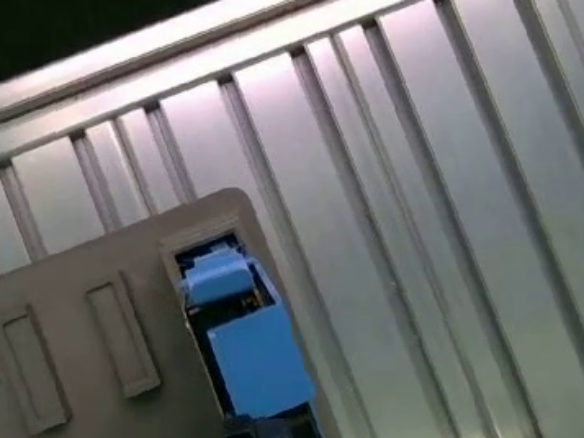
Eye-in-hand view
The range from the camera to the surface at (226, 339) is 167 mm.
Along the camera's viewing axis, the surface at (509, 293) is 346 mm out.
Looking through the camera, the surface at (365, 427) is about 339 mm away.
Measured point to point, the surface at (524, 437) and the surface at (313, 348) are 117 mm apart.
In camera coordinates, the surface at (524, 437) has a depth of 350 mm.
